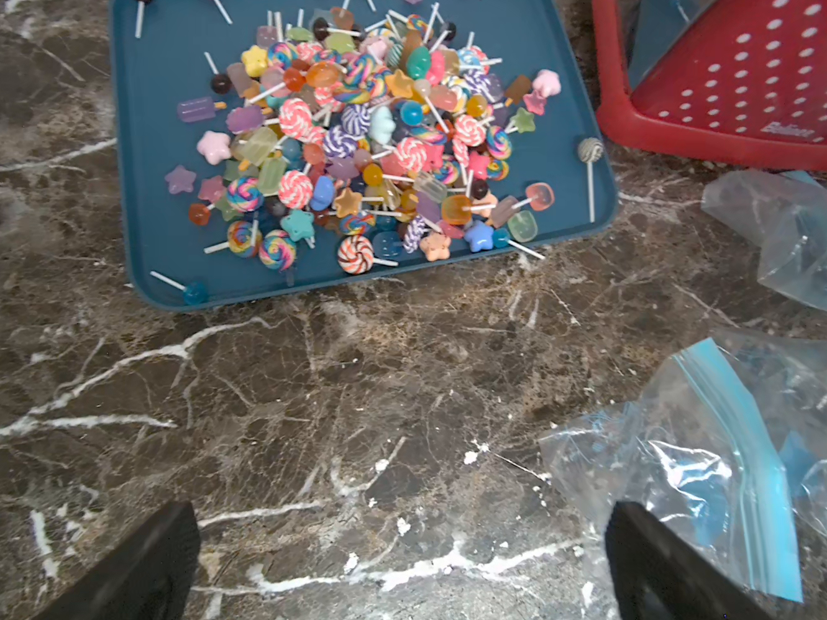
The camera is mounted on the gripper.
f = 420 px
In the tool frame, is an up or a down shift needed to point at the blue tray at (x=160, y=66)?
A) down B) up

B

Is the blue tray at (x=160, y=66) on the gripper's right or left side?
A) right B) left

B

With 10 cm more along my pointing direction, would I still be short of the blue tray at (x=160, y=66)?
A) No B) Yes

B

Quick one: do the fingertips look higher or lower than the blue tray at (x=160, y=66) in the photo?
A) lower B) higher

A

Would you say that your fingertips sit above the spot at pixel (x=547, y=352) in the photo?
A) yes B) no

B

